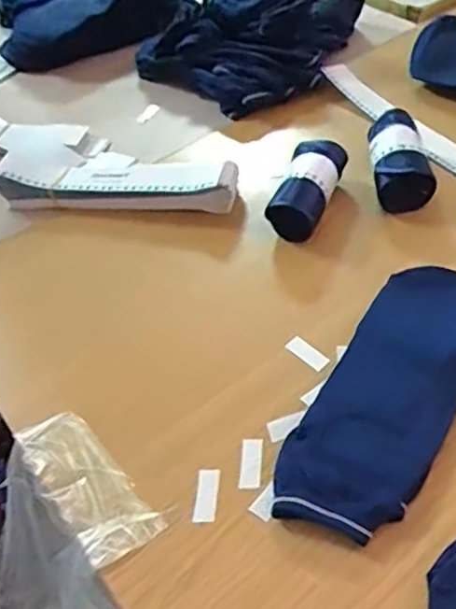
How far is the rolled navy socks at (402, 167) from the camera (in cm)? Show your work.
Edge pixels: (384, 112), (416, 210)
Physical size ≈ 9.4 cm
Size in pixels = √((416 - 384)² + (210 - 112)²) = 103 px
Focal length ≈ 640 px
Depth = focal length · physical size / size in pixels = 640 · 9.4 / 103 = 58.4 cm
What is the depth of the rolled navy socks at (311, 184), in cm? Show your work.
Edge pixels: (331, 140), (281, 238)
Physical size ≈ 9.7 cm
Size in pixels = √((331 - 281)² + (238 - 140)²) = 110 px
Depth = focal length · physical size / size in pixels = 640 · 9.7 / 110 = 56.4 cm
